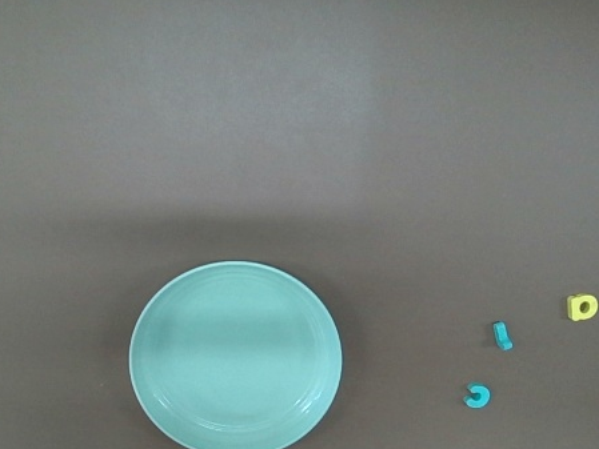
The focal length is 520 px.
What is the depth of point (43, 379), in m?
0.509
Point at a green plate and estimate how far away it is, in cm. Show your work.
Location: (235, 356)
Edges: (130, 359), (340, 359)
Size in pixels = 340 - 130 = 210 px
True size ≈ 19.5 cm
Depth = focal length * true size / size in pixels = 520 * 19.5 / 210 = 48.3 cm
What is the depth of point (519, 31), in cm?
43.2
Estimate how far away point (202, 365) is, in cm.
49.9
